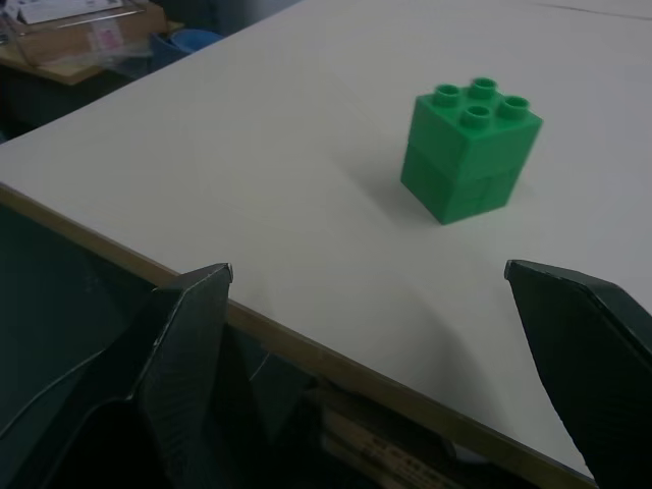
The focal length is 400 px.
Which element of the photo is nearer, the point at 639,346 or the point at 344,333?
the point at 639,346

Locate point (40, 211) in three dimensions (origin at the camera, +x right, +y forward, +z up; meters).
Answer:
(-0.130, 0.181, 0.016)

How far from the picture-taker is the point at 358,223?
16.7cm

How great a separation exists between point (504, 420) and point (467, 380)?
0.045ft

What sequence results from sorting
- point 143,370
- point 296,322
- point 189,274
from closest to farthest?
1. point 143,370
2. point 189,274
3. point 296,322

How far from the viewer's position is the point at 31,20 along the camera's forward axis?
837 millimetres

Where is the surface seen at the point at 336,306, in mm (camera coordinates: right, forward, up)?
(4, 137, -20)

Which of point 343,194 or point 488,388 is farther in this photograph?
point 343,194

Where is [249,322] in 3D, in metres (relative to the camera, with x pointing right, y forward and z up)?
(-0.027, 0.141, -0.027)

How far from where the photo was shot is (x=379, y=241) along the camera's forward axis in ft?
0.524

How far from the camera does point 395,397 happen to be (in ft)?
0.395

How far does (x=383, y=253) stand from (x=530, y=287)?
6.8cm

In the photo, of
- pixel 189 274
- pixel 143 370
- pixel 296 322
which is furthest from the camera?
pixel 296 322

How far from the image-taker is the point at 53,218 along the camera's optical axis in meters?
0.178

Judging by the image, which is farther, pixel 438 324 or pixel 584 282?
pixel 438 324

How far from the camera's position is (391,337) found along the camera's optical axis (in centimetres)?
12.7

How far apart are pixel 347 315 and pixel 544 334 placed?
0.207 ft

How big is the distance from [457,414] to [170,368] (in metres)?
0.081

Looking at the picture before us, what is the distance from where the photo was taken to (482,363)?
12.0 cm

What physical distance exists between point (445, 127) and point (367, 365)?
0.288ft

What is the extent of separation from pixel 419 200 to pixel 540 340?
0.099 metres

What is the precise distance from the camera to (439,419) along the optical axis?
0.377 feet

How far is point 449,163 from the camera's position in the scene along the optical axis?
147mm
